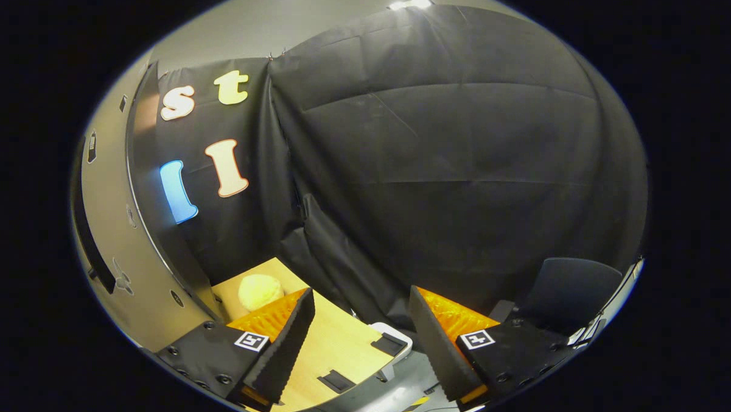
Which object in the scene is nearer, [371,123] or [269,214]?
[371,123]

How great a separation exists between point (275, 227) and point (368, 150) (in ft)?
2.245

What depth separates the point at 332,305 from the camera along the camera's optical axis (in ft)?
1.856

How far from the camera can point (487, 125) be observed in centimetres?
41.8

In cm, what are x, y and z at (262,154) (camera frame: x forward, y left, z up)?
(86.9, 53.5, 30.6)

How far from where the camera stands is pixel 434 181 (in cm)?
56.1

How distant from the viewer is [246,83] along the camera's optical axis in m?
0.708

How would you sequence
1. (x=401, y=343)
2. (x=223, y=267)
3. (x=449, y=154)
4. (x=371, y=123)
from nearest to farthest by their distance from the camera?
(x=401, y=343) → (x=449, y=154) → (x=371, y=123) → (x=223, y=267)

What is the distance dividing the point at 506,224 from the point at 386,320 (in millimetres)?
999

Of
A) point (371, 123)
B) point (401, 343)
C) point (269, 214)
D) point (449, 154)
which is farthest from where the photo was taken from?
point (269, 214)

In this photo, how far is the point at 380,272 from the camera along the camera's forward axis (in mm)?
927

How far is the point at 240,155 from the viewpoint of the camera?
2.575 feet

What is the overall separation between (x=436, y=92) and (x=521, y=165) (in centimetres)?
34.4

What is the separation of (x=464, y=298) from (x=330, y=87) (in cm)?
110.1

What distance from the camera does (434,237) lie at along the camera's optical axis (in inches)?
24.54

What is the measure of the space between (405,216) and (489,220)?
11.21 inches

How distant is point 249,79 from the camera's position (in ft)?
2.341

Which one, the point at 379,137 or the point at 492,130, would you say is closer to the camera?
the point at 492,130

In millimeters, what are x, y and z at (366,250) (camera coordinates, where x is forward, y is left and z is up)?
(877, -4, -236)

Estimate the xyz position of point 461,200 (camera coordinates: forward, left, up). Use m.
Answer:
(0.536, -0.290, 0.019)

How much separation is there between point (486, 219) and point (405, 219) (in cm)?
27.6

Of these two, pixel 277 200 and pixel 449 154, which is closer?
pixel 449 154

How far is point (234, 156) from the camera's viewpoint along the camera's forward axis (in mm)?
762
